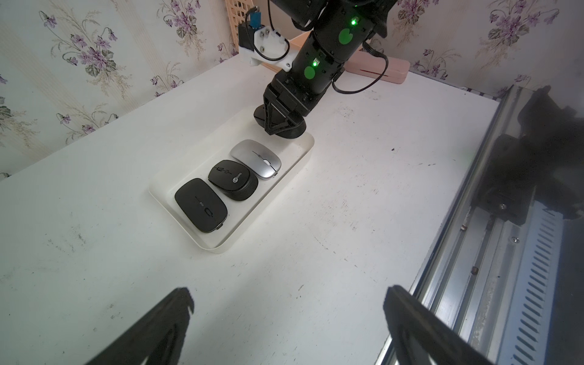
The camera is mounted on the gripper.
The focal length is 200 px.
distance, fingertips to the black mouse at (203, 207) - 28.5 cm
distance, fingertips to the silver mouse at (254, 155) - 35.6 cm
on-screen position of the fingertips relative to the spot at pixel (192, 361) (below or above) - above
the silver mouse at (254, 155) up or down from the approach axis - down
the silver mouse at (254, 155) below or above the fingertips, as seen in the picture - above
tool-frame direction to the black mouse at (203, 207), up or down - down
